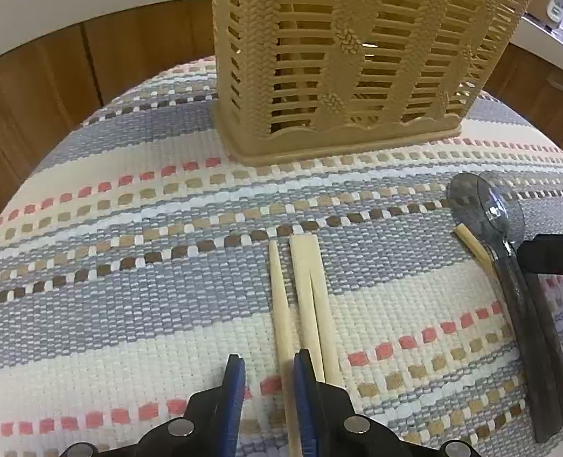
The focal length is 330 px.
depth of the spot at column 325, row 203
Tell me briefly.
The spot at column 325, row 203 sits about 7.0 inches away.
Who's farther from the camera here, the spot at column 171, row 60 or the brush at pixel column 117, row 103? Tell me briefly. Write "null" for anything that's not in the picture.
null
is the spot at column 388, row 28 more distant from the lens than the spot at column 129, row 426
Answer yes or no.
Yes
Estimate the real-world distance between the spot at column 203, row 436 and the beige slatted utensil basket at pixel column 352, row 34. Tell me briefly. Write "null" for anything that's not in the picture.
Looks like 6.5 inches.
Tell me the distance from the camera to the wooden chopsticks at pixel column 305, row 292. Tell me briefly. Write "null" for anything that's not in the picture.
Approximately 5.7 inches.
